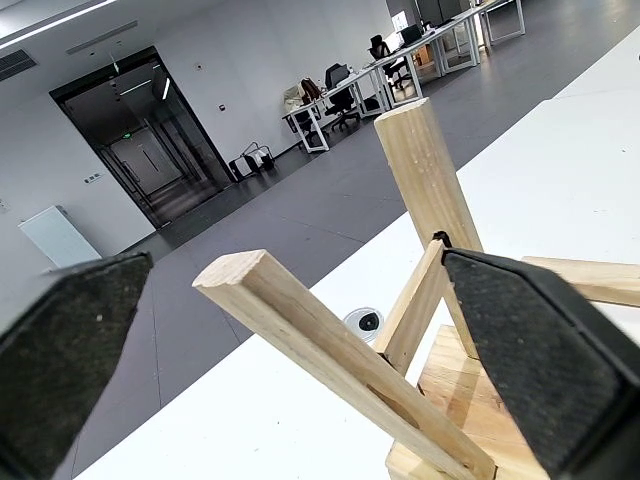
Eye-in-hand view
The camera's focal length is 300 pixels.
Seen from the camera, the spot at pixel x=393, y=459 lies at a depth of 9.4 inches.
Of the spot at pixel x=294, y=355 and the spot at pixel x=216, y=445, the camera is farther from the spot at pixel x=216, y=445.
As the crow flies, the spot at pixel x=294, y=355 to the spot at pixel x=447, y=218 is 5.6 inches.
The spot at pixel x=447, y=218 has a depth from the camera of 8.0 inches.
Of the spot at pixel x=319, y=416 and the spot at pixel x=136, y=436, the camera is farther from the spot at pixel x=136, y=436.
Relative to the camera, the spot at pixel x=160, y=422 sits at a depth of 17.1 inches.
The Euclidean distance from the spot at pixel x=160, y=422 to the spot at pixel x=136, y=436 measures 1.5 inches.
